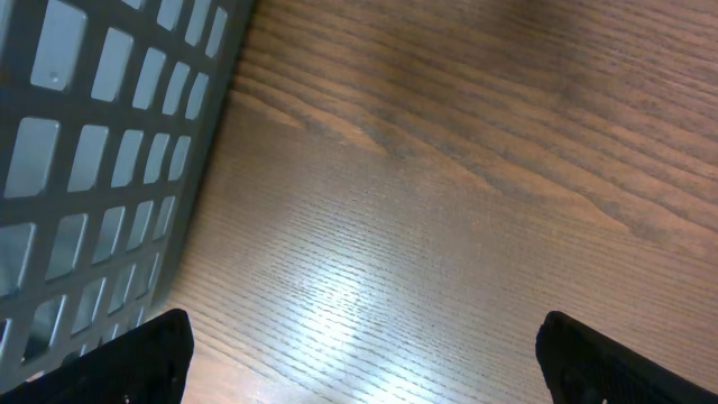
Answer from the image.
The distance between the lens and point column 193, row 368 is 10.9 in.
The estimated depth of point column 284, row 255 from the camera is 10.3 in.
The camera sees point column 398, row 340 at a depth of 10.1 in.
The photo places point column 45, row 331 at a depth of 5.8 in.
